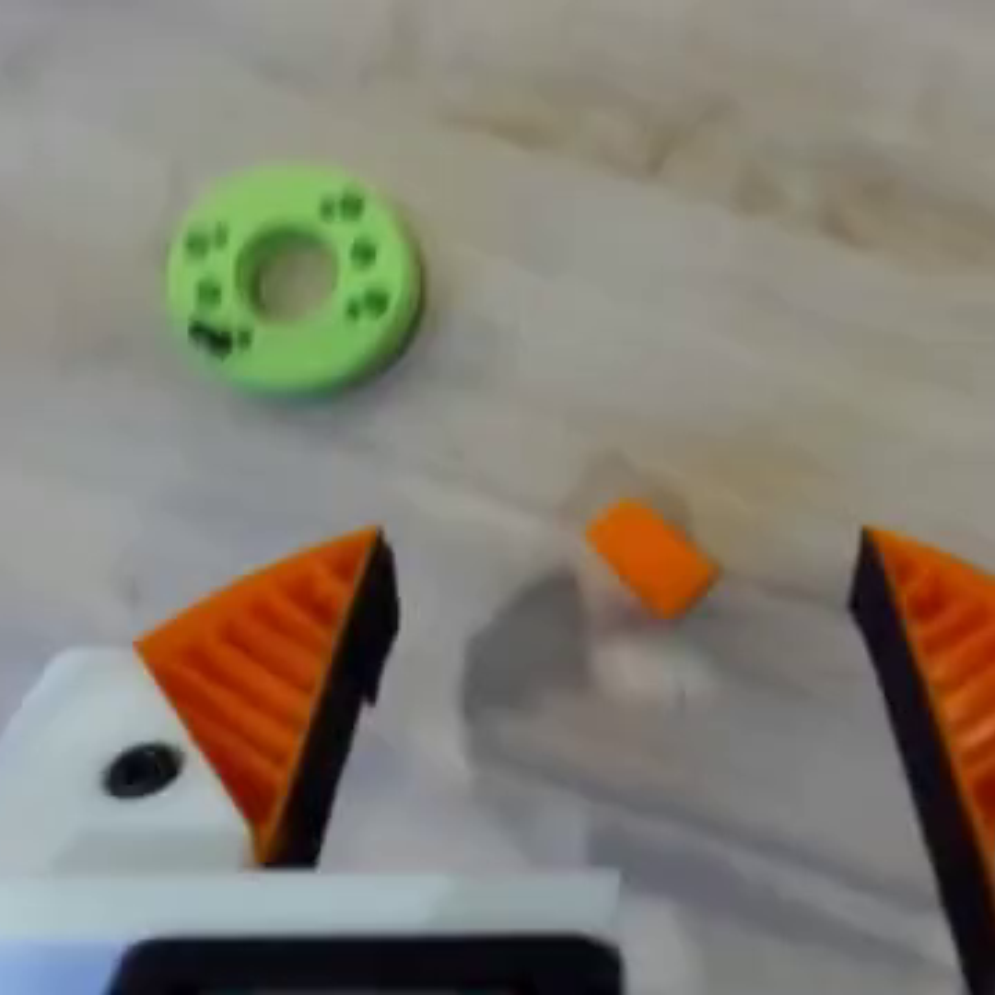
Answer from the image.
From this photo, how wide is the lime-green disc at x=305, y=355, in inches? 3.5 inches
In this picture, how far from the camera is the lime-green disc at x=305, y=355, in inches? 14.1 inches
